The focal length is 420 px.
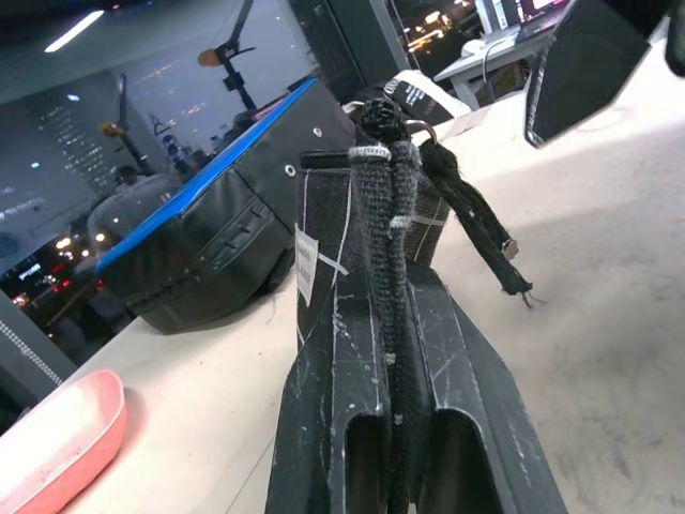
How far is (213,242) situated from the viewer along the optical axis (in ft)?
1.219

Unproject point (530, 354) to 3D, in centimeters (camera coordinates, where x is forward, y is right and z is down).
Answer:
(19.7, 8.8, 4.4)

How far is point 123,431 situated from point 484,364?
1.069 feet

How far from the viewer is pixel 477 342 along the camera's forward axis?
0.067m

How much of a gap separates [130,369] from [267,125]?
29.9 centimetres

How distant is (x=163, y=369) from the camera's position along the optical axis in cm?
40.8

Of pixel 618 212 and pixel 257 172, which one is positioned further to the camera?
pixel 257 172

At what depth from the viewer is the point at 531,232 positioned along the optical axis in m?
0.282

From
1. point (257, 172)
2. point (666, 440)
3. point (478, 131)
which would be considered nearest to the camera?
point (666, 440)

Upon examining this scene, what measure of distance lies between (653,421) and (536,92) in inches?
4.70

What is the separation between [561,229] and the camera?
0.267 meters

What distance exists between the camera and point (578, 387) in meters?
0.172

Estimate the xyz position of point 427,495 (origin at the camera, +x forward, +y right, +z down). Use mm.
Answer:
(63, 13, 35)

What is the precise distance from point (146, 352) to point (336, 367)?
0.470 m

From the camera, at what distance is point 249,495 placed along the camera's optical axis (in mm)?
215

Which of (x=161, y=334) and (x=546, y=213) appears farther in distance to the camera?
(x=161, y=334)

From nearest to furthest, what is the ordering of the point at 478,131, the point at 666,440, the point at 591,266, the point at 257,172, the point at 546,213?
the point at 666,440 → the point at 591,266 → the point at 546,213 → the point at 257,172 → the point at 478,131

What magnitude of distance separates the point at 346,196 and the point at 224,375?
0.857 feet

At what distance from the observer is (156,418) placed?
1.099 feet

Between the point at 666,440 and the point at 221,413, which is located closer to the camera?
the point at 666,440

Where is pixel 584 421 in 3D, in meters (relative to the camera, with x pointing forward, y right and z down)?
(0.159, 0.092, 0.061)

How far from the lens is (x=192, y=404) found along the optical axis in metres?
0.325

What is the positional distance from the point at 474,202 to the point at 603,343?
0.094m
